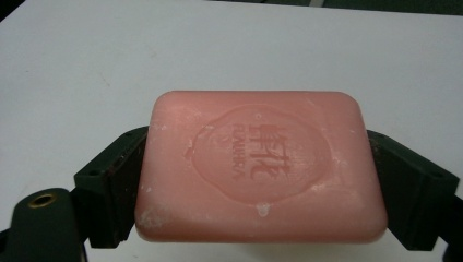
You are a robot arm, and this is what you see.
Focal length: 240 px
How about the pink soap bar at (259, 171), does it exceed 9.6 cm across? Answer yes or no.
no

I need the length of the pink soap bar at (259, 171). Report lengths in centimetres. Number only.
7.5

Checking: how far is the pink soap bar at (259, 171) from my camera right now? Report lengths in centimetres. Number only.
7.4

